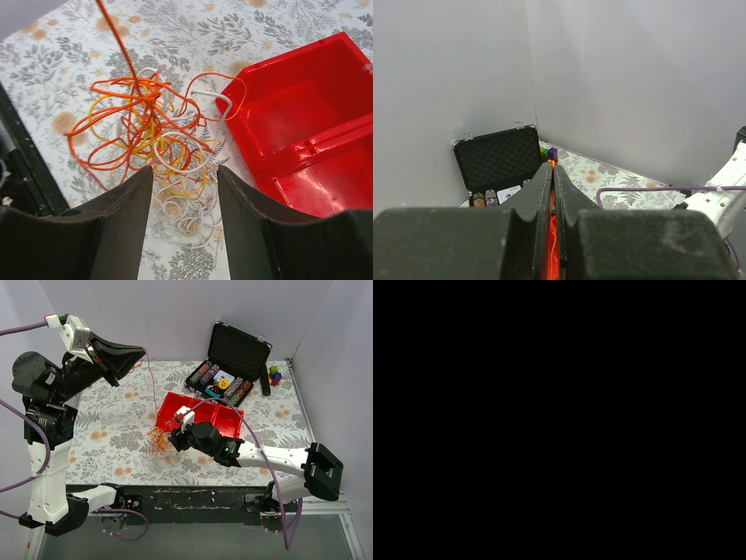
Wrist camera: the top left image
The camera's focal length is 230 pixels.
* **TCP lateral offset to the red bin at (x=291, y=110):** 0.16 m to the right
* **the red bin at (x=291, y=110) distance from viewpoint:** 0.34 m
